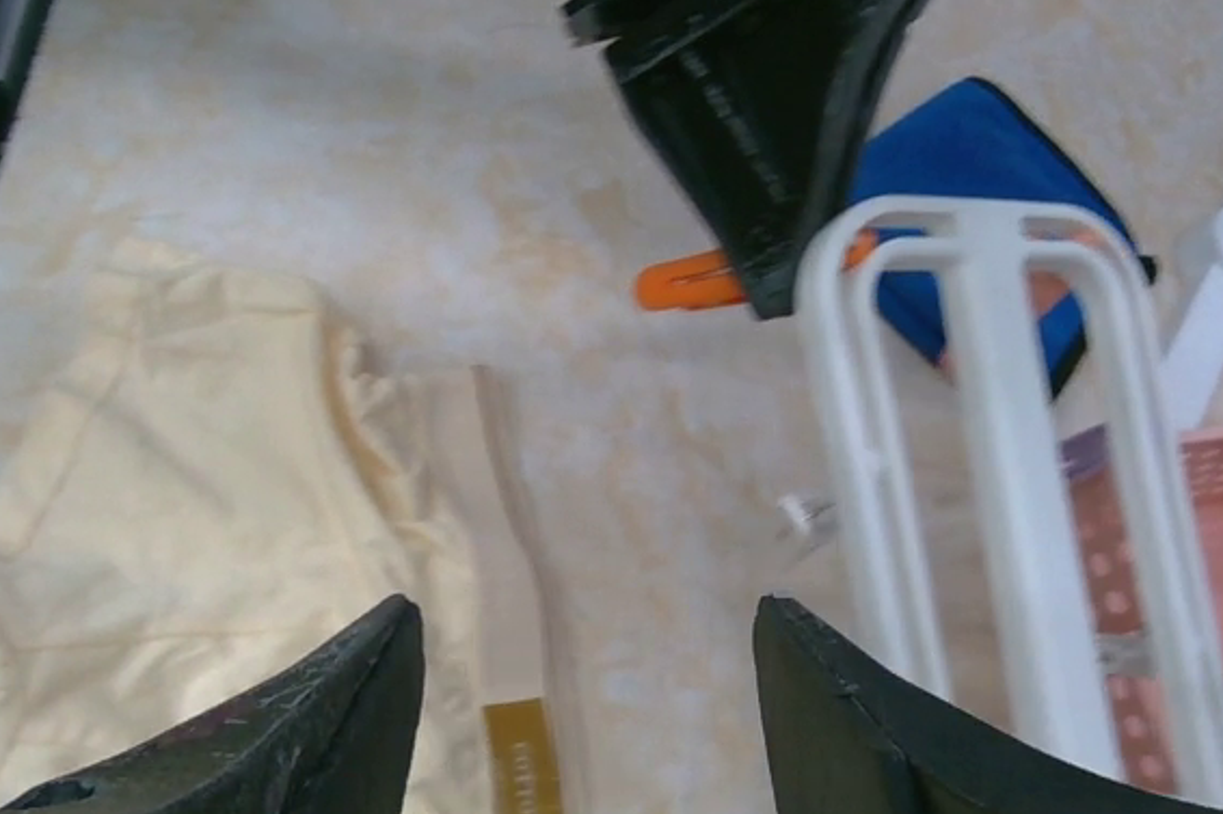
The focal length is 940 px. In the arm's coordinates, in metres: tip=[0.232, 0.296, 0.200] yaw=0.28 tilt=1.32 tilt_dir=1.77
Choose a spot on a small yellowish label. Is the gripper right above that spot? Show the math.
Small yellowish label: pixel (528, 787)
Spot straight below the gripper: (448, 777)
Error right in the image ≈ 0.028 m
Error up in the image ≈ -0.002 m
Image right, in the arm's axes = (cos(yaw), sin(yaw)) = (cos(0.28), sin(0.28)) = (0.961, 0.276)
Image up, in the arm's axes = (-sin(yaw), cos(yaw)) = (-0.276, 0.961)
Move = error right × image right + error up × image up = 0.028 × (0.961, 0.276) + (-0.002) × (-0.276, 0.961) = (0.027, 0.006) m
New position = tip + move = (0.232, 0.296) + (0.027, 0.006) = (0.259, 0.302) m
Length of the move = √(0.027² + 0.006²) = 0.028 m
Lined up (within 0.02 m)? 0.028 ≥ 0.02, so no
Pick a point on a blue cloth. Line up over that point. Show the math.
Blue cloth: pixel (966, 147)
Spot straight below the gripper: (448, 777)
Error right in the image ≈ 0.238 m
Error up in the image ≈ 0.318 m
Image right, in the arm's axes = (cos(yaw), sin(yaw)) = (cos(0.28), sin(0.28)) = (0.961, 0.276)
Image up, in the arm's axes = (-sin(yaw), cos(yaw)) = (-0.276, 0.961)
Move = error right × image right + error up × image up = 0.238 × (0.961, 0.276) + 0.318 × (-0.276, 0.961) = (0.141, 0.371) m
New position = tip + move = (0.232, 0.296) + (0.141, 0.371) = (0.373, 0.667) m
Length of the move = √(0.141² + 0.371²) = 0.397 m
Lined up before moving (within 0.02 m)? 0.397 ≥ 0.02, so no
